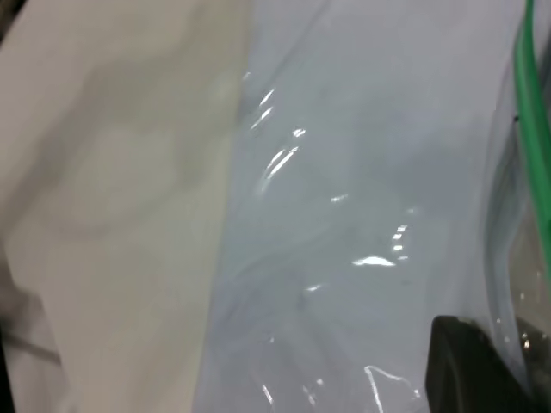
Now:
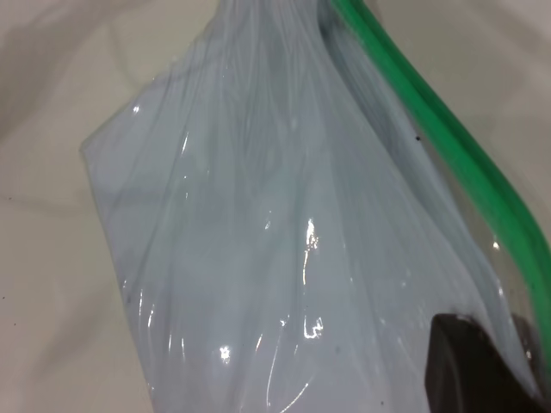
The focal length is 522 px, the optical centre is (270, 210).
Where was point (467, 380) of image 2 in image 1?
on the gripper
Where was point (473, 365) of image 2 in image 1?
on the gripper
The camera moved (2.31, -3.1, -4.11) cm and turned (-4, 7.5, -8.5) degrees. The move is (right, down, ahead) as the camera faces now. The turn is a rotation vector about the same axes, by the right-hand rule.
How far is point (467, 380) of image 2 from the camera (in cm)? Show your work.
Match in image 1: it moves with the camera, so can't triangulate
Depth ≈ 9.5 cm
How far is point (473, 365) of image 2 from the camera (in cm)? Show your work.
Match in image 1: it moves with the camera, so can't triangulate
Depth ≈ 10.1 cm
